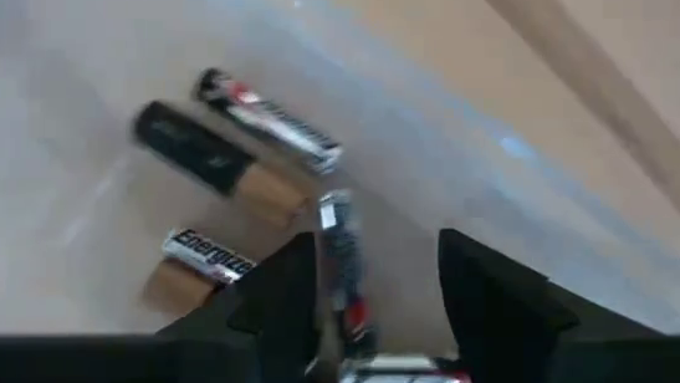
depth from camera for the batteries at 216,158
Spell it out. eleven centimetres
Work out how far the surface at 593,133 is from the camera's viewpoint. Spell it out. eleven centimetres
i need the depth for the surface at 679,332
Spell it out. twelve centimetres
